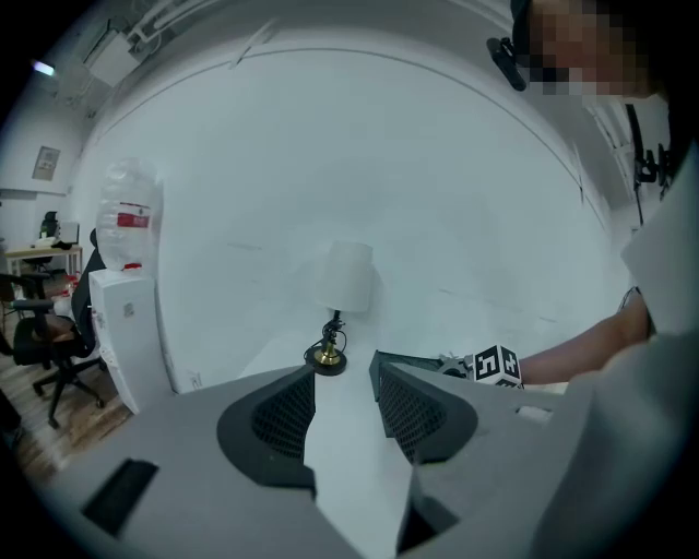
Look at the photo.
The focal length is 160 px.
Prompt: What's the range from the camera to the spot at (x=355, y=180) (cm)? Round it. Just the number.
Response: 51

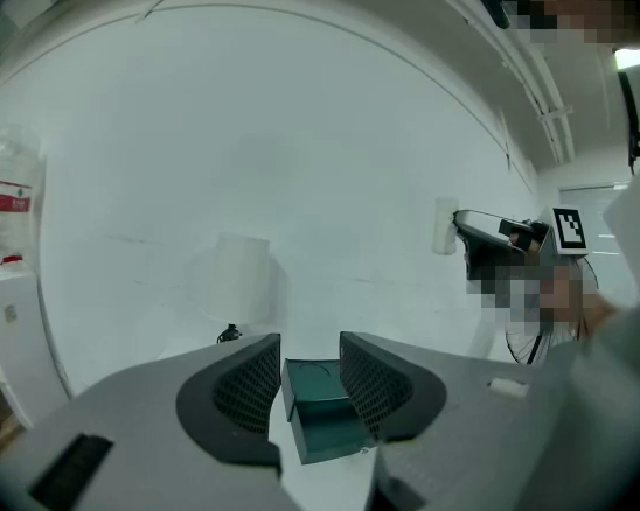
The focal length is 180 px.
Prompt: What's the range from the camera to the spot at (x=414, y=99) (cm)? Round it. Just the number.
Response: 58

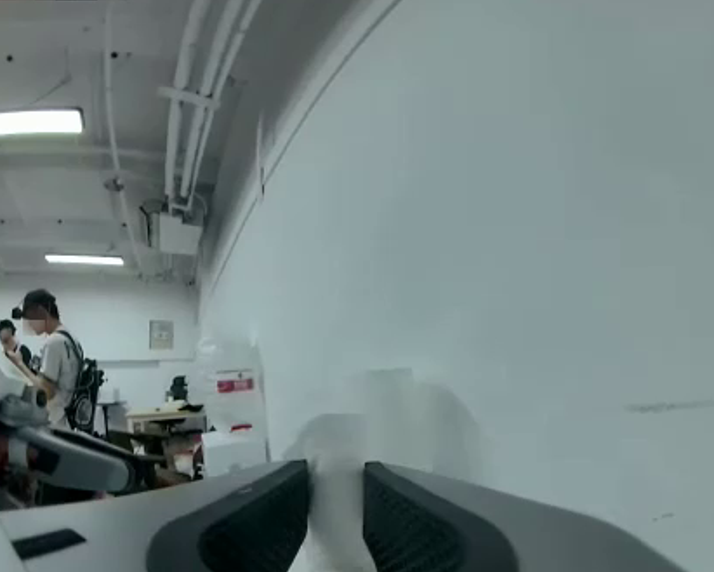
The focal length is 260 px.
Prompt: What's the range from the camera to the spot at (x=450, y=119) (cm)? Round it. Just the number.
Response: 47

